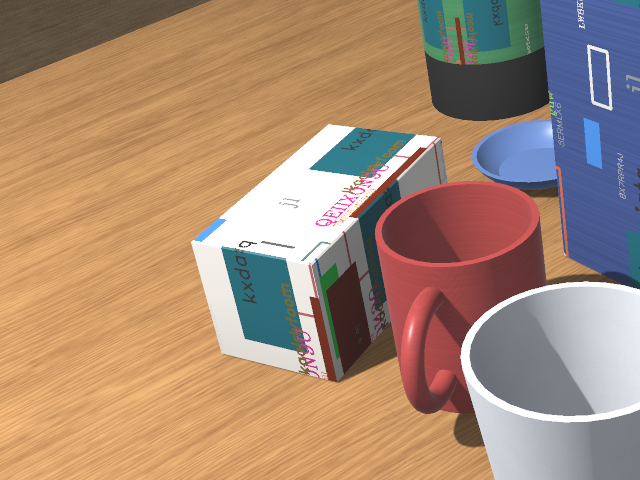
The camera sees the surface at (157, 7) at a depth of 325 cm.
The camera sees the box seen at (312, 250) at a depth of 57 cm.
The camera sees the bowl seen at (519, 155) at a depth of 74 cm.
